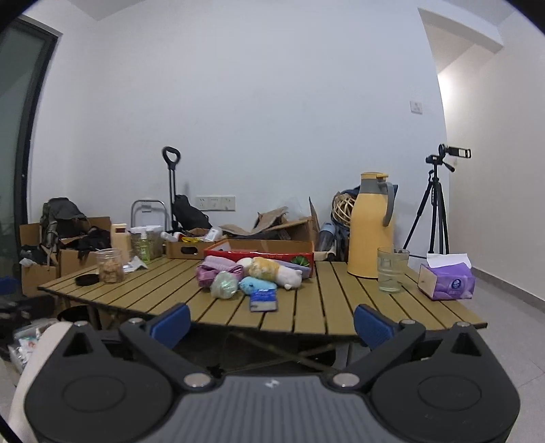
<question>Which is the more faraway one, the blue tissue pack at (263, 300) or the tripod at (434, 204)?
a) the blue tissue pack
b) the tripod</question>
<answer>b)</answer>
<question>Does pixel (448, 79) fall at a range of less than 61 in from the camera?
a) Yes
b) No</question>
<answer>b)</answer>
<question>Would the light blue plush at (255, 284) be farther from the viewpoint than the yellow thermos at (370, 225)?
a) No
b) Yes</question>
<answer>a)</answer>
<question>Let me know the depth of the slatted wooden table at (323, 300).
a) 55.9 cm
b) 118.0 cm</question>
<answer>a)</answer>
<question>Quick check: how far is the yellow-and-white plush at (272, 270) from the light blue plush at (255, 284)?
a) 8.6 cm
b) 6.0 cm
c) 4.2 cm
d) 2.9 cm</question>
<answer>b)</answer>
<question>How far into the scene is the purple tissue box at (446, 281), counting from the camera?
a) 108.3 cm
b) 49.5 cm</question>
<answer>b)</answer>
